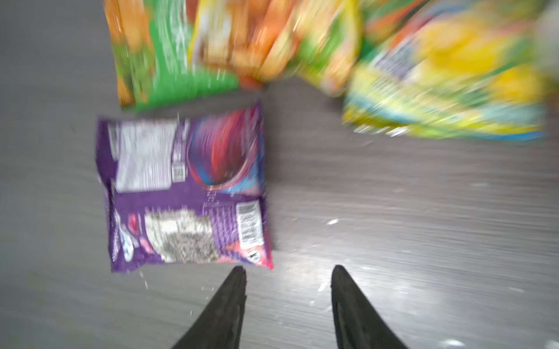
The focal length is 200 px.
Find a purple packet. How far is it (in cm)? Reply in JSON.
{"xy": [187, 193], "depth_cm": 15.9}
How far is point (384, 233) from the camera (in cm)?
17.0
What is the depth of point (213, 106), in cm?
19.1
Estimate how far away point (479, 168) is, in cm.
15.9
